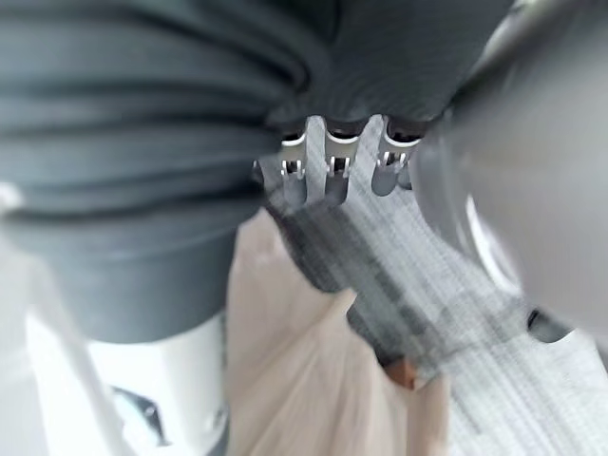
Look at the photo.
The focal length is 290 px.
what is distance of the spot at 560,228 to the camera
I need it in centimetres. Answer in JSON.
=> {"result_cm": 8.6}
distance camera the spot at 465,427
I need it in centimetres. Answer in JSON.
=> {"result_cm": 57.5}
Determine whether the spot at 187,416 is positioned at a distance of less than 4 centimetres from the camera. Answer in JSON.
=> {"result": false}
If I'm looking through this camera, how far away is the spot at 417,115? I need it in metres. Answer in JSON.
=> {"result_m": 0.085}
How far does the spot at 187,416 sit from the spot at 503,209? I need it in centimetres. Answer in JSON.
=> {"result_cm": 11.9}
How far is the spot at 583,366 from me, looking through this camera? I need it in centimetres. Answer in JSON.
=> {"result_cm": 53.4}
